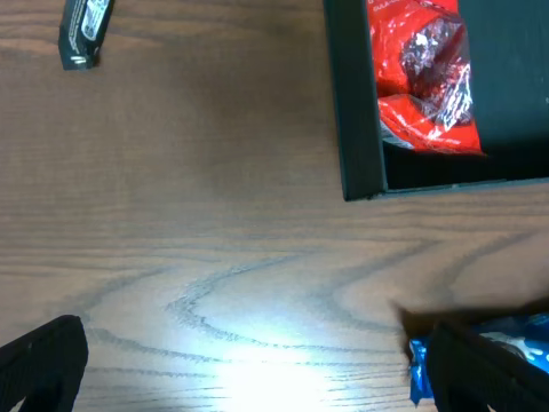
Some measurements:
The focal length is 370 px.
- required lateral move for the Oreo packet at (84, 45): Left
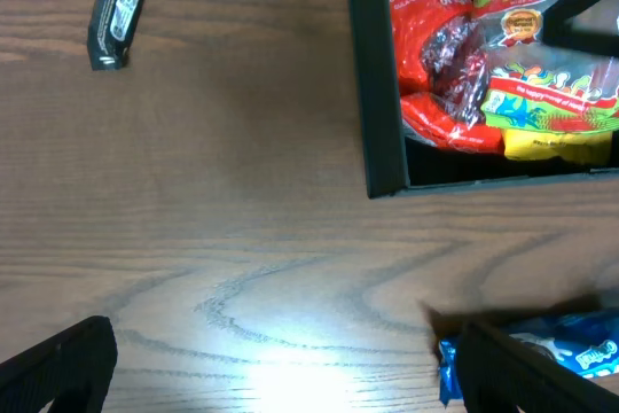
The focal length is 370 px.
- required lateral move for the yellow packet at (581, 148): Right
